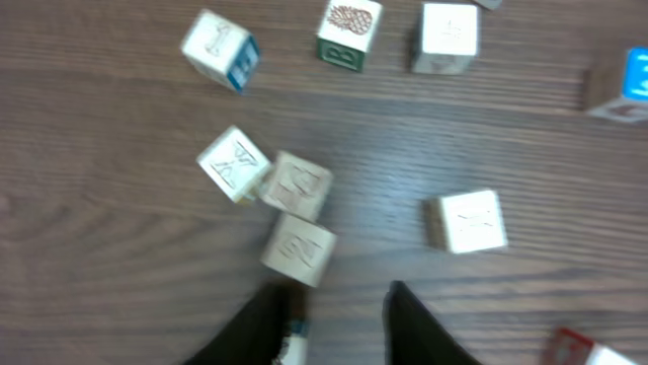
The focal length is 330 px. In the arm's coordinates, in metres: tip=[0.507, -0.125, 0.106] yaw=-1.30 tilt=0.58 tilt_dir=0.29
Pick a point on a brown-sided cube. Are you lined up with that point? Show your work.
Brown-sided cube: pixel (298, 252)
Where the gripper would land: (325, 265)
Offset right in the image ≈ -0.015 m
Offset up in the image ≈ 0.007 m
Image right, in the arm's axes = (cos(yaw), sin(yaw)) = (cos(-1.30), sin(-1.30)) = (0.267, -0.964)
Image up, in the arm's axes = (-sin(yaw), cos(yaw)) = (0.964, 0.267)
Move = offset right · image right + offset up · image up = -0.015 · (0.267, -0.964) + 0.007 · (0.964, 0.267) = (0.003, 0.016) m
Goal = tip + move = (0.507, -0.125) + (0.003, 0.016) = (0.510, -0.109) m
Length of the move = √(0.003² + 0.016²) = 0.016 m
Lined up (within 0.02 m)? 0.016 < 0.02, so yes
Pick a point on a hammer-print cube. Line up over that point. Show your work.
Hammer-print cube: pixel (618, 85)
Where the gripper would land: (325, 265)
Offset right in the image ≈ 0.165 m
Offset up in the image ≈ 0.101 m
Image right, in the arm's axes = (cos(yaw), sin(yaw)) = (cos(-1.30), sin(-1.30)) = (0.267, -0.964)
Image up, in the arm's axes = (-sin(yaw), cos(yaw)) = (0.964, 0.267)
Move = offset right · image right + offset up · image up = 0.165 · (0.267, -0.964) + 0.101 · (0.964, 0.267) = (0.141, -0.132) m
Goal = tip + move = (0.507, -0.125) + (0.141, -0.132) = (0.648, -0.257) m
Length of the move = √(0.141² + (-0.132)²) = 0.193 m
Lined up before the move (within 0.02 m)? 0.193 ≥ 0.02, so no
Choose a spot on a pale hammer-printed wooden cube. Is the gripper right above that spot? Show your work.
Pale hammer-printed wooden cube: pixel (219, 45)
Where the gripper would land: (325, 265)
Offset right in the image ≈ -0.062 m
Offset up in the image ≈ 0.124 m
Image right, in the arm's axes = (cos(yaw), sin(yaw)) = (cos(-1.30), sin(-1.30)) = (0.267, -0.964)
Image up, in the arm's axes = (-sin(yaw), cos(yaw)) = (0.964, 0.267)
Move = offset right · image right + offset up · image up = -0.062 · (0.267, -0.964) + 0.124 · (0.964, 0.267) = (0.103, 0.093) m
Goal = tip + move = (0.507, -0.125) + (0.103, 0.093) = (0.610, -0.032) m
Length of the move = √(0.103² + 0.093²) = 0.139 m
Lined up (within 0.02 m)? 0.139 ≥ 0.02, so no
